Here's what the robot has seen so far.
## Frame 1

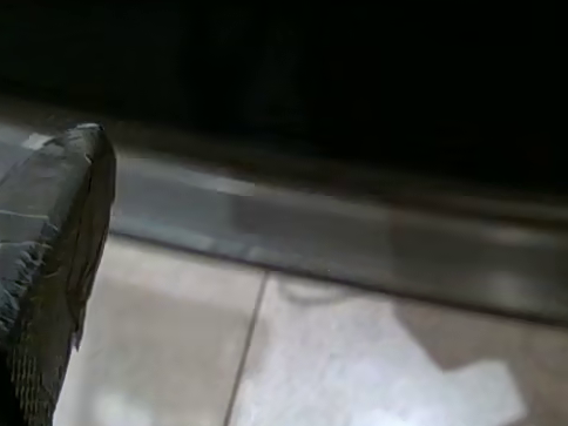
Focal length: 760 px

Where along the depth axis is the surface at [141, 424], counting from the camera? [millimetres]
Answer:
The depth is 612 millimeters.
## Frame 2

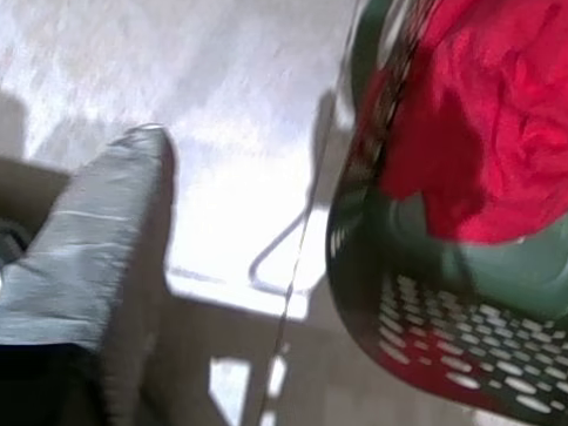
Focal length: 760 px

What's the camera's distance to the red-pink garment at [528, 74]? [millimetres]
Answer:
Approximately 600 millimeters.
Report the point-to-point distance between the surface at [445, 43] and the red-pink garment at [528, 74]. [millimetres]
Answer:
73 millimeters
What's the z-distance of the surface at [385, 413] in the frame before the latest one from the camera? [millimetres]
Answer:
About 584 millimeters from the camera.
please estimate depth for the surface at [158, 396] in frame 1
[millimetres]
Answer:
Roughly 612 millimeters.
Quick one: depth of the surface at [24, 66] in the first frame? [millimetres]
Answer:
Its depth is about 235 millimeters.
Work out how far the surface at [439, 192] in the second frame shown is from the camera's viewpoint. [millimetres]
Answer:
The depth is 648 millimeters.
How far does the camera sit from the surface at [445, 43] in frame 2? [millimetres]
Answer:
The surface at [445, 43] in frame 2 sits about 614 millimeters away.
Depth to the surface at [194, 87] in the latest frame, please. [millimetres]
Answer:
Looks like 691 millimeters.
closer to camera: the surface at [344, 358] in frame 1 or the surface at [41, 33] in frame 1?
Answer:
That would be the surface at [41, 33] in frame 1.
